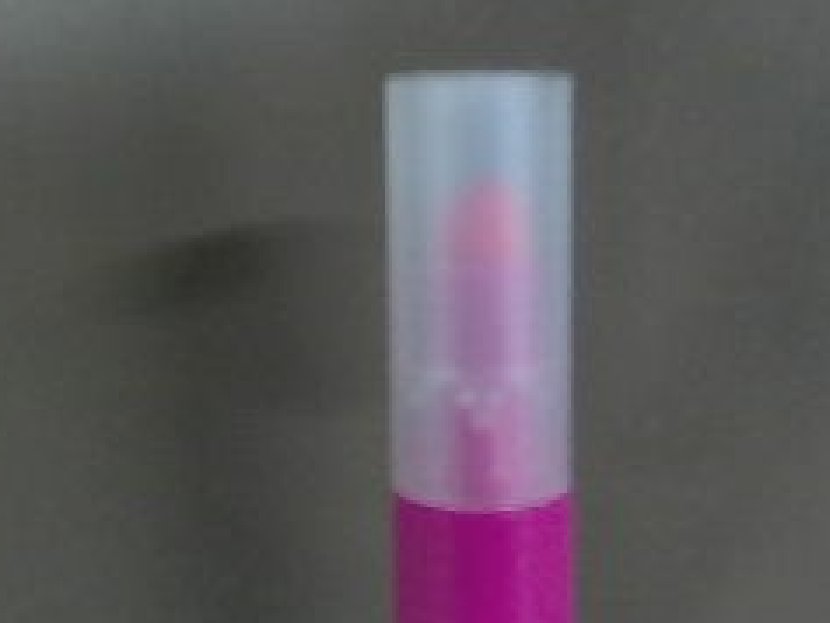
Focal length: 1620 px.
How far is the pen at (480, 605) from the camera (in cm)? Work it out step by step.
Physical size ≈ 1.5 cm
Edges: (396, 606), (568, 604)
Size in pixels = sqrt((568 - 396)^2 + (606 - 604)^2) = 172 px
Depth = focal length * physical size / size in pixels = 1620 * 1.5 / 172 = 14.1 cm
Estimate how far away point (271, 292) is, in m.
0.172
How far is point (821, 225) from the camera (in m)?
0.170
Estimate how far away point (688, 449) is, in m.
0.172
